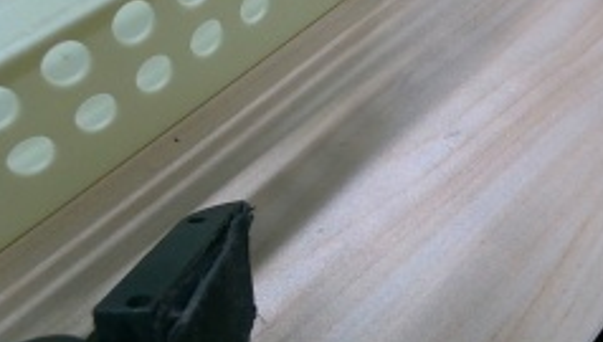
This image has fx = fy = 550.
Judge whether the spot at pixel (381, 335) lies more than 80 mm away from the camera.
Yep.

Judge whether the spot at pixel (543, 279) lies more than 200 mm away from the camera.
Nope.

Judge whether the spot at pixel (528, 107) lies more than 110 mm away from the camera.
Yep.

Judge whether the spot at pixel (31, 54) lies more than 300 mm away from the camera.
Nope.

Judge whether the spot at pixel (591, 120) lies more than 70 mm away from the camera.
Yep.

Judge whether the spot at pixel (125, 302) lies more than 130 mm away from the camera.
Nope.

